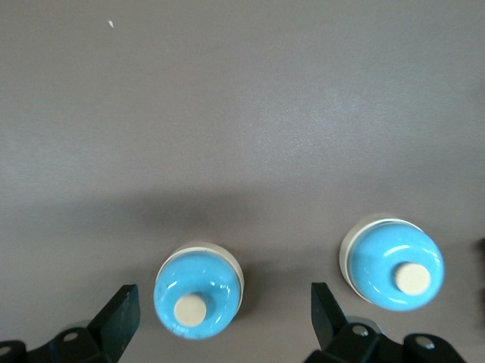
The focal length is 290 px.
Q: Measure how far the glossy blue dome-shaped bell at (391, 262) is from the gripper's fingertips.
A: 0.107 metres
